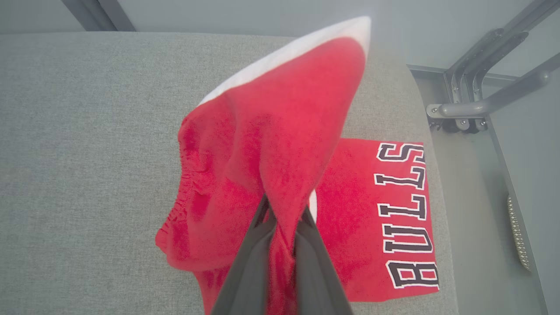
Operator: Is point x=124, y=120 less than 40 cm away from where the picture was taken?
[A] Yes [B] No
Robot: A
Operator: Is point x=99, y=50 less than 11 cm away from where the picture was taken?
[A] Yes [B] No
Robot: B
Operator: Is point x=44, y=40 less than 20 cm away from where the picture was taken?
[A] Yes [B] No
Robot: B
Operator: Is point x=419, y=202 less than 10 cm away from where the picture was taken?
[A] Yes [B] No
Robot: B
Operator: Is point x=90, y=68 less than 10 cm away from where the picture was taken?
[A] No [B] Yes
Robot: A
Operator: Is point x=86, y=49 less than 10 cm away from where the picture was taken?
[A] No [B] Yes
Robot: A
